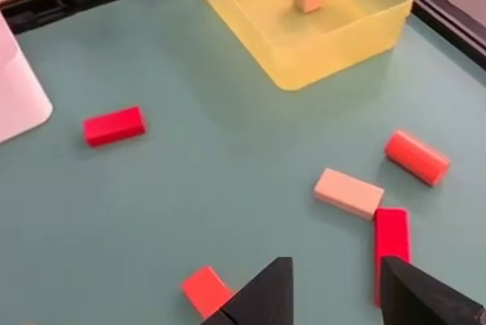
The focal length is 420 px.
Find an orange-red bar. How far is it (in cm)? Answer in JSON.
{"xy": [390, 217], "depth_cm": 38.4}
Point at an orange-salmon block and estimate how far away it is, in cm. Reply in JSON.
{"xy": [341, 190], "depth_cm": 40.0}
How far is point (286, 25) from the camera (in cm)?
54.8
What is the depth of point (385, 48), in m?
0.511
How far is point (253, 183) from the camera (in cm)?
42.2
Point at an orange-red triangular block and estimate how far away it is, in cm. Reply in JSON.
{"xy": [208, 293], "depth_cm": 34.8}
